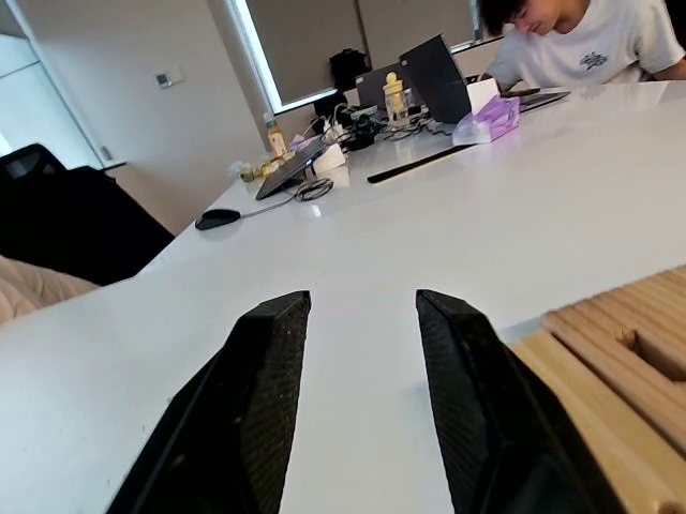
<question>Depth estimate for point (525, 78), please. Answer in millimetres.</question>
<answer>1037 millimetres</answer>
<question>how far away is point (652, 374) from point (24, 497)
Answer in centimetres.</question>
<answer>39.0 centimetres</answer>
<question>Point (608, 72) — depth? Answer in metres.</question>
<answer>0.889 metres</answer>
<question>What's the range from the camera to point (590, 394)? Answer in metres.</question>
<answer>0.149 metres</answer>
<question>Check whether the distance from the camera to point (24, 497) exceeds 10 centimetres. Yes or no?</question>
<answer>yes</answer>
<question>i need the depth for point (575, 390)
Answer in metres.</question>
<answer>0.153 metres</answer>
